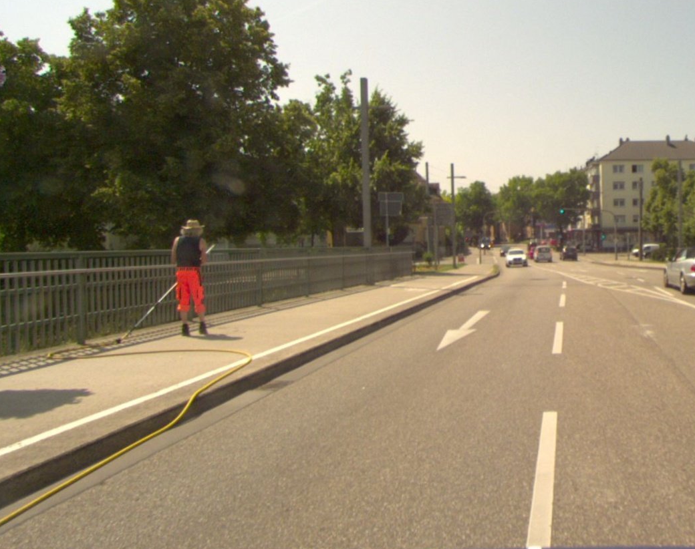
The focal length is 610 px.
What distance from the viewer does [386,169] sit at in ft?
94.6

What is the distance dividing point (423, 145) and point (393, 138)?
1.90 metres

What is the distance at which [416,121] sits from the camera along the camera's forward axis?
3082 centimetres

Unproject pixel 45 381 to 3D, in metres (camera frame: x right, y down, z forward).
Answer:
(-3.20, 1.20, 8.42)

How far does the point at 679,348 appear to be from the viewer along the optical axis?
26.4ft

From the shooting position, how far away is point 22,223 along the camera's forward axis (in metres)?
32.6

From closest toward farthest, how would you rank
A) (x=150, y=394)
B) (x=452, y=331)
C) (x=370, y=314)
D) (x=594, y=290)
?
(x=150, y=394) → (x=452, y=331) → (x=370, y=314) → (x=594, y=290)

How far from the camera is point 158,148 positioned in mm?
32940

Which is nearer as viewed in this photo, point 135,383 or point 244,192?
point 135,383

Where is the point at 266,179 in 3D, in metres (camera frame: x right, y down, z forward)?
(-3.44, -4.66, 31.97)

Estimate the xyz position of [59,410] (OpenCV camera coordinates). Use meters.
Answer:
(-2.54, 1.27, 6.98)

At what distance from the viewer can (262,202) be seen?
3144 cm

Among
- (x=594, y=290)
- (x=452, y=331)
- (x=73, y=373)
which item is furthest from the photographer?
(x=594, y=290)

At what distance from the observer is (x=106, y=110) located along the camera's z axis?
100ft

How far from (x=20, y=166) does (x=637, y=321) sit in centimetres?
3033

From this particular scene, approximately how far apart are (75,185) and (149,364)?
25132mm

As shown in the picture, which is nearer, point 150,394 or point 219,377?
point 150,394

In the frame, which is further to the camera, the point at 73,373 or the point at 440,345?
the point at 440,345

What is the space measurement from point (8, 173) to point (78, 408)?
29.1 meters

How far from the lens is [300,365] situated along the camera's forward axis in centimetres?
861

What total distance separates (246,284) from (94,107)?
19.7 meters

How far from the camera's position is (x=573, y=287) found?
66.2ft

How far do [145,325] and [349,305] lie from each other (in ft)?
18.3
